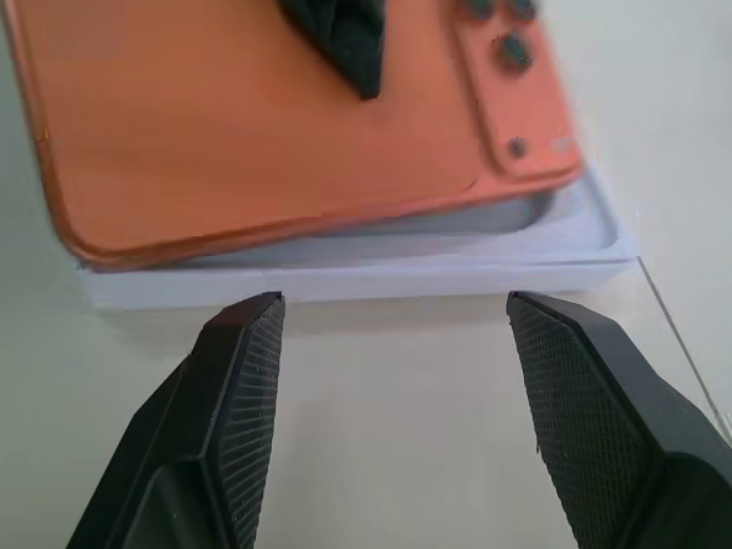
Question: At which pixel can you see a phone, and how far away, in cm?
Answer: Can't see any phone

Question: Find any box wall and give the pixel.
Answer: (373,281)

